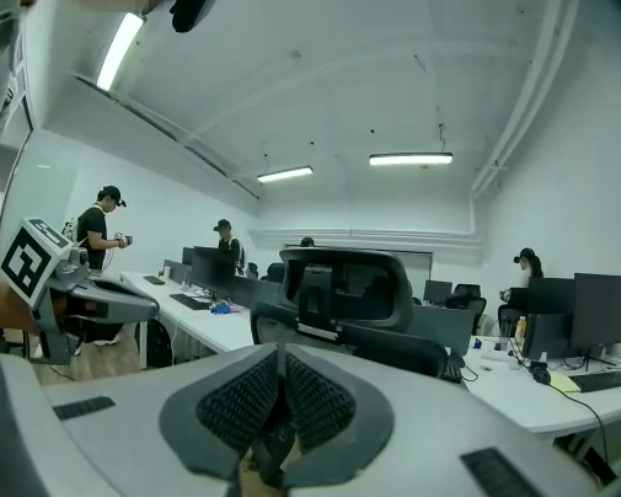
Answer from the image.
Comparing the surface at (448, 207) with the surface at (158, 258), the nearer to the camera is the surface at (158, 258).
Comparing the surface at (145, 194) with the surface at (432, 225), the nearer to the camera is the surface at (145, 194).
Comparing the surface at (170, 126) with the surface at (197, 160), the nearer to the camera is the surface at (170, 126).
